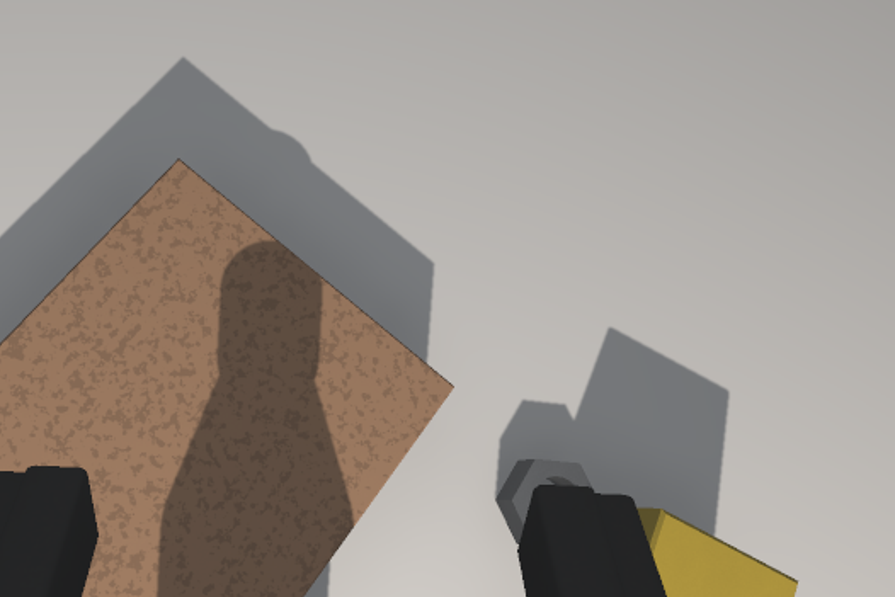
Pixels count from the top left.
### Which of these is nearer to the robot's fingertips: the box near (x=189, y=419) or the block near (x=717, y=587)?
the box

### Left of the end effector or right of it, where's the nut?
right

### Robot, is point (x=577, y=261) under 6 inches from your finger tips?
no

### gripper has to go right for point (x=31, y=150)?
no

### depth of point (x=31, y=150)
13.5 inches

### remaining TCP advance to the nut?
5.5 inches

